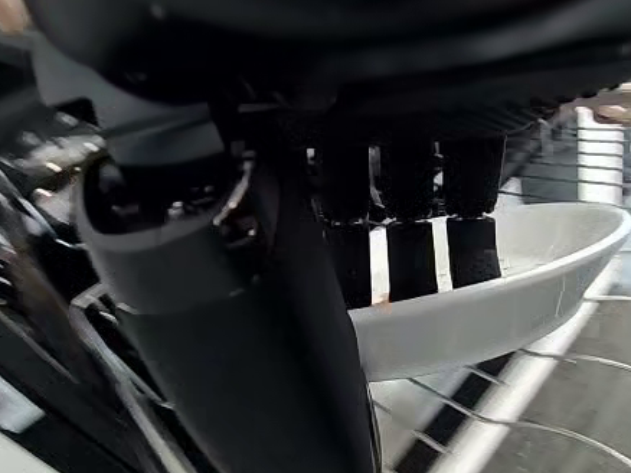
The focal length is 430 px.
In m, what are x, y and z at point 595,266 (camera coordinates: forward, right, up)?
(0.113, 0.076, -0.008)

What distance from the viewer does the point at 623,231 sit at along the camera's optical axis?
0.419 feet

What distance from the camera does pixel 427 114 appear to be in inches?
2.58

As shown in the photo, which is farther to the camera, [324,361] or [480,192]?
[480,192]

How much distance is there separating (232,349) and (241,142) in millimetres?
29

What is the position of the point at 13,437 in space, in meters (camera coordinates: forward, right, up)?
(0.202, -0.137, -0.092)

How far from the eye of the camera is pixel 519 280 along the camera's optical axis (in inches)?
4.16

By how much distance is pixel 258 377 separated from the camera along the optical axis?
6.4cm

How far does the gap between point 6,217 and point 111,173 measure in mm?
176

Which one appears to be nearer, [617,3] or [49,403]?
[617,3]

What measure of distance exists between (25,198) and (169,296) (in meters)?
0.181

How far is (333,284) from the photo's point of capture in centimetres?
7.0

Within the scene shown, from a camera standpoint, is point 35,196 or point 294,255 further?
point 35,196

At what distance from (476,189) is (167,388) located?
0.104 m

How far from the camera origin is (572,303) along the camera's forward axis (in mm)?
116

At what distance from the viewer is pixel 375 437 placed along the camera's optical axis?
0.085 metres

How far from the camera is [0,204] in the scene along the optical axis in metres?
0.196

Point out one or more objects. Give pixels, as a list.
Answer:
- dish [540,279]
